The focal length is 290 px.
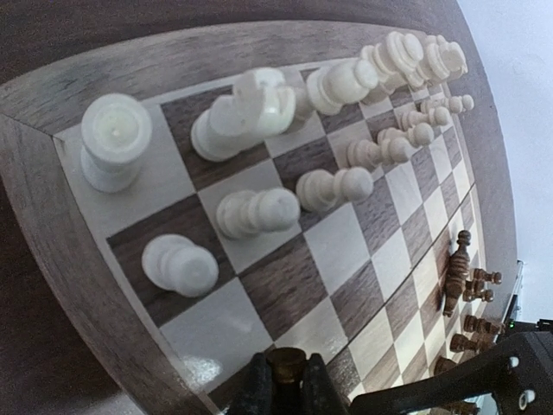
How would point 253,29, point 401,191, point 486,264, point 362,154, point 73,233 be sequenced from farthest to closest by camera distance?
1. point 486,264
2. point 401,191
3. point 362,154
4. point 253,29
5. point 73,233

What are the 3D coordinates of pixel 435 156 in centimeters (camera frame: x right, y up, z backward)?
(10.5, 4.1, -18.1)

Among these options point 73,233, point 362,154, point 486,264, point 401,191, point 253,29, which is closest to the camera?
point 73,233

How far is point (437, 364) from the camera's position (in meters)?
0.18

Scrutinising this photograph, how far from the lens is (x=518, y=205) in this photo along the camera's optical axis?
1.677 feet

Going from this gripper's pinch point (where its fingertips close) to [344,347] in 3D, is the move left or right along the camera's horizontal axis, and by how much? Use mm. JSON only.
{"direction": "right", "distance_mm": 26}

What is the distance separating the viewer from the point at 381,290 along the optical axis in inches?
5.40

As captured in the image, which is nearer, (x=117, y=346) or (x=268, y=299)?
(x=117, y=346)

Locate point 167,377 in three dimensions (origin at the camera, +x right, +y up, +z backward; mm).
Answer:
(-37, -50, -76)

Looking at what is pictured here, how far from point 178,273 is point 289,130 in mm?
69

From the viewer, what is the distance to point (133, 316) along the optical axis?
0.238 ft

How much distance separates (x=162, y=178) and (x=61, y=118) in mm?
36

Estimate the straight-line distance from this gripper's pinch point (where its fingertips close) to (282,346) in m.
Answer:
0.01

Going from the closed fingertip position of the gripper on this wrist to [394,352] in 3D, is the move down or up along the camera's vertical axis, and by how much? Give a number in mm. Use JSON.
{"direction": "down", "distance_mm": 25}

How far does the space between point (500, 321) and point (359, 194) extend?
540 millimetres

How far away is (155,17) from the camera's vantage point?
0.10 metres

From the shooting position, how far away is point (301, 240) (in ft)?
0.36

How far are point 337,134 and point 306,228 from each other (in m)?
0.04

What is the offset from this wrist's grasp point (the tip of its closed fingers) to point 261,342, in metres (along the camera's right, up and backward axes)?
(-0.009, 0.008, -0.003)

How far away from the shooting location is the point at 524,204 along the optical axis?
49.9cm

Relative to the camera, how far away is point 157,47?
3.07 inches

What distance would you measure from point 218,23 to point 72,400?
174 mm

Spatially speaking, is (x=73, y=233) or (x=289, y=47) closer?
(x=73, y=233)

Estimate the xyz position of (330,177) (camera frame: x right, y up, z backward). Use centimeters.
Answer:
(1.6, 1.3, -10.1)

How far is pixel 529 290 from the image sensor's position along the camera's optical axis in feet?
1.83

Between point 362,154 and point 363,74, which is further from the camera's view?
point 362,154

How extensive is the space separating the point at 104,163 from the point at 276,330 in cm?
8.0
